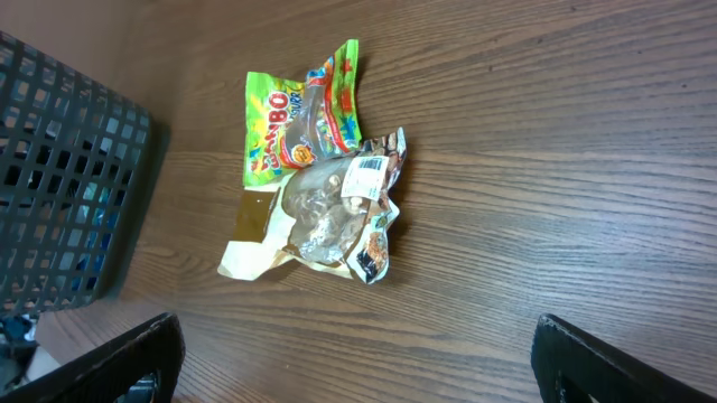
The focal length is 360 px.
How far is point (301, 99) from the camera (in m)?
0.444
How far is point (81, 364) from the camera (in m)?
0.066
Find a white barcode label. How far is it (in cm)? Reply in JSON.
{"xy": [364, 178], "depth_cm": 35.1}
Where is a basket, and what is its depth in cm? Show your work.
Position in the image: (83, 140)
Edge pixels: (84, 75), (84, 305)
Apparent size = 305 − 75 = 230 px
True size ≈ 35.6 cm
Distance = focal length × true size / apparent size = 360 × 35.6 / 230 = 55.7 cm
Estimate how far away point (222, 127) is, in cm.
56.7
